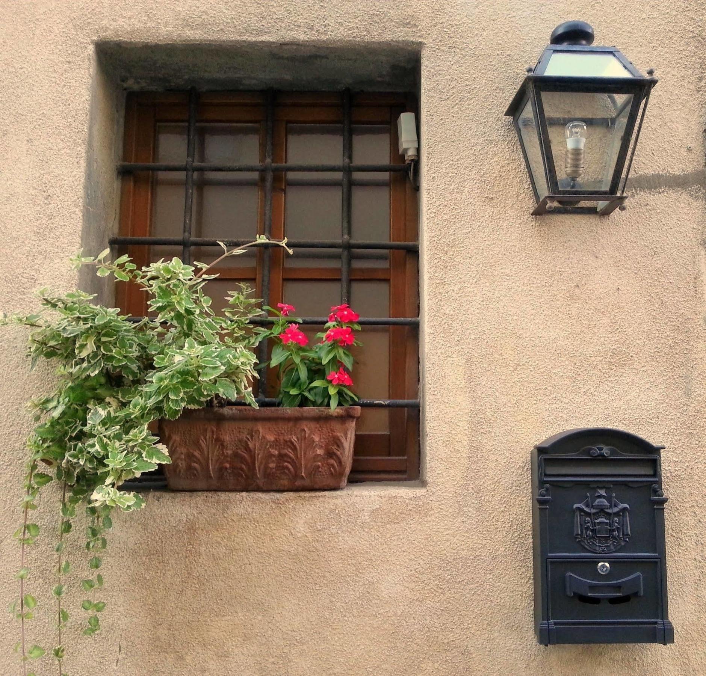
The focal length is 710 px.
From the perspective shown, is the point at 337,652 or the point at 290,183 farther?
the point at 290,183

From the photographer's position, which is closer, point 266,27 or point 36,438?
point 36,438

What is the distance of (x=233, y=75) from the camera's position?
2.70 metres

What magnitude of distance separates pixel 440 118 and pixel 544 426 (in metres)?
1.11

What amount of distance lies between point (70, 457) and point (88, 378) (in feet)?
0.75

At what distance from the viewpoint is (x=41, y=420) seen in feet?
7.48

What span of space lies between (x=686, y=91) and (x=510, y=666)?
2008mm

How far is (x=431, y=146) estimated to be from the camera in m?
2.43

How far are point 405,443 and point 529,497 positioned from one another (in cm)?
49

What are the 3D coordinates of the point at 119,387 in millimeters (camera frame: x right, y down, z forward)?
(-697, 146, 2111)

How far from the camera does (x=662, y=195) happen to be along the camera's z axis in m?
2.42

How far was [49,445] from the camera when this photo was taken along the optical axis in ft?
6.49

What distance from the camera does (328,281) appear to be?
2672 mm

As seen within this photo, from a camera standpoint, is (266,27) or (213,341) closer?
(213,341)

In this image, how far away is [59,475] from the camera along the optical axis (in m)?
2.01

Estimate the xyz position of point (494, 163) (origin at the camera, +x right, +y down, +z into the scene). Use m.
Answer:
(0.49, -0.60, 2.43)

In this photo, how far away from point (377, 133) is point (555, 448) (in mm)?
1410

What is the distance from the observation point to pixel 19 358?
2.32 m

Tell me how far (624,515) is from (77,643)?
170 centimetres

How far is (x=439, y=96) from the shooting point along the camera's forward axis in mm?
2463

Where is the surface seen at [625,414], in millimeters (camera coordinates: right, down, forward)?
(882, 246, 2287)
